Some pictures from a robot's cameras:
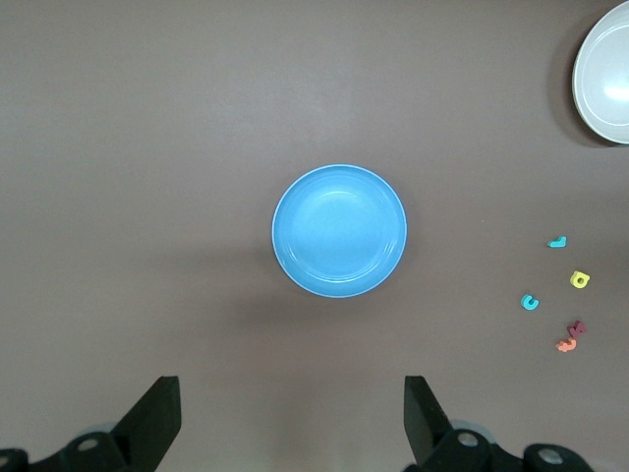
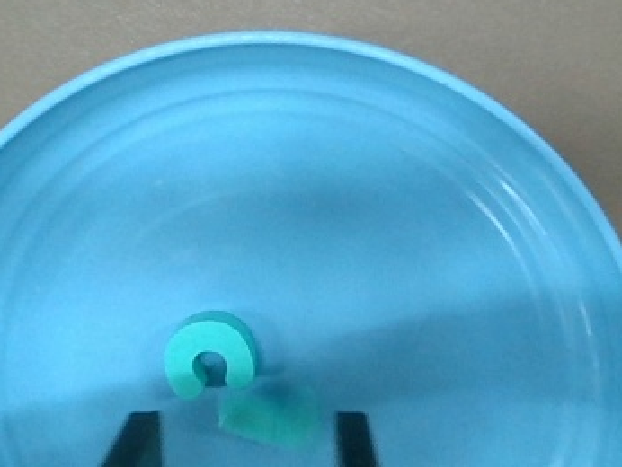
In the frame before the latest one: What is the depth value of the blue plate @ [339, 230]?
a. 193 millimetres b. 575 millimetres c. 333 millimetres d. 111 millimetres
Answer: b
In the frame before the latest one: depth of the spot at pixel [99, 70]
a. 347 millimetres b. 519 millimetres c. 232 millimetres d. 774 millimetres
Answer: b
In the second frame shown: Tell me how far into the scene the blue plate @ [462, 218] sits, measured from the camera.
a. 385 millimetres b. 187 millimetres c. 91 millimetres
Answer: b
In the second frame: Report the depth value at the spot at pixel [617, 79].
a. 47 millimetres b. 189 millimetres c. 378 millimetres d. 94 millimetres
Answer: b
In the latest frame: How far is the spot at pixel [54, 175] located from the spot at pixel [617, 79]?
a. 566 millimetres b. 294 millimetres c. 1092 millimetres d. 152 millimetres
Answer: d
